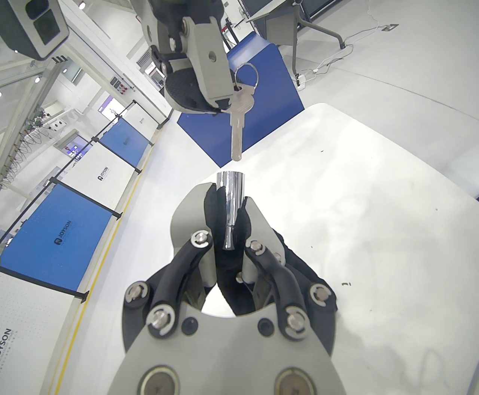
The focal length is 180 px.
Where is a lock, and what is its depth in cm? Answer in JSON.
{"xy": [230, 198], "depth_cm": 11.2}
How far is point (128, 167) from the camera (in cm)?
424.6
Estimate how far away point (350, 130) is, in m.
0.416
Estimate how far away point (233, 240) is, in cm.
10.9
